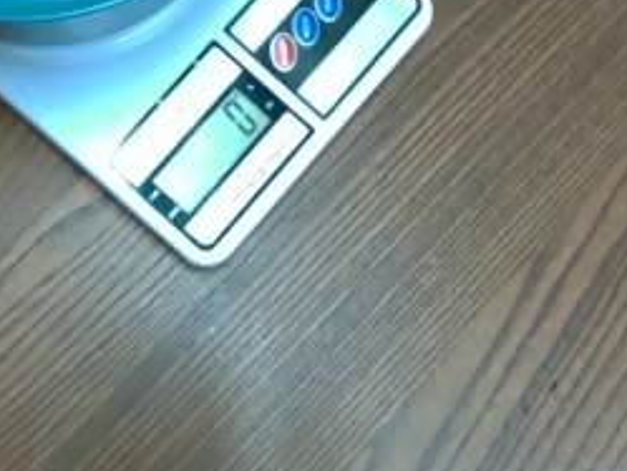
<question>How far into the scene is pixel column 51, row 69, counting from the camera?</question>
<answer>31.8 cm</answer>
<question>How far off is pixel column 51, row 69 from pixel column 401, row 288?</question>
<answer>17.0 cm</answer>
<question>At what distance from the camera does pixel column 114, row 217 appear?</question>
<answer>33.7 cm</answer>
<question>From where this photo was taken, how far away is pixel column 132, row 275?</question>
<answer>33.4 cm</answer>
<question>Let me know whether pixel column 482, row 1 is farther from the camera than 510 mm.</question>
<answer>no</answer>
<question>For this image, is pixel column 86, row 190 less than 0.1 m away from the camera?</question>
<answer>no</answer>
